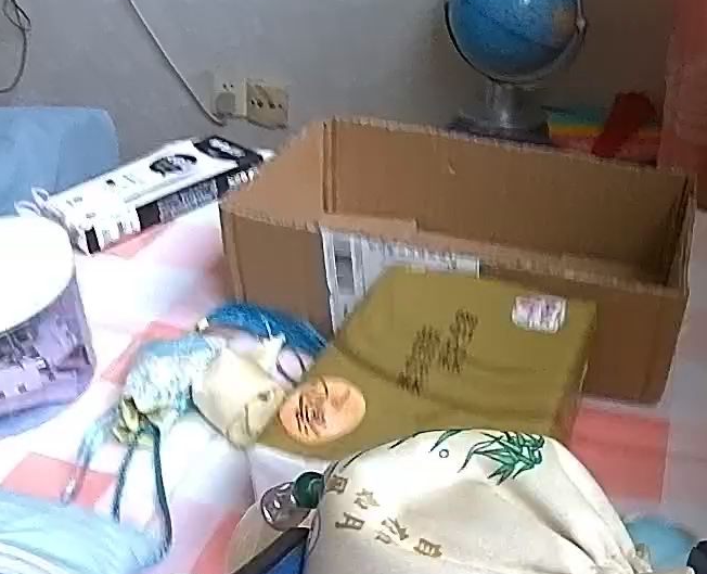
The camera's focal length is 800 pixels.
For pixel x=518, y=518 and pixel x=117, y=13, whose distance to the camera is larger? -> pixel x=117, y=13
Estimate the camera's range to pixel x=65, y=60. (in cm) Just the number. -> 163.8
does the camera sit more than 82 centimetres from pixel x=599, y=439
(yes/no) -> No
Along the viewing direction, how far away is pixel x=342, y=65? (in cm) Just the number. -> 144.5
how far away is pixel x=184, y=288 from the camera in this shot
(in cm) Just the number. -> 47.2
